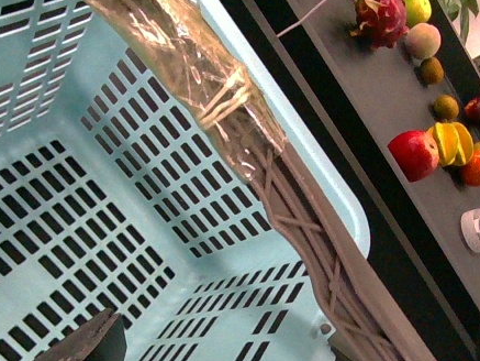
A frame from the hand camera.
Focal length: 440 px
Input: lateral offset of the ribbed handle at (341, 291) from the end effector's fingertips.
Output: Close to 1.2 cm to the right.
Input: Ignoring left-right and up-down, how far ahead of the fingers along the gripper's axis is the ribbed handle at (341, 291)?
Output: 1.8 cm from the fingertips.
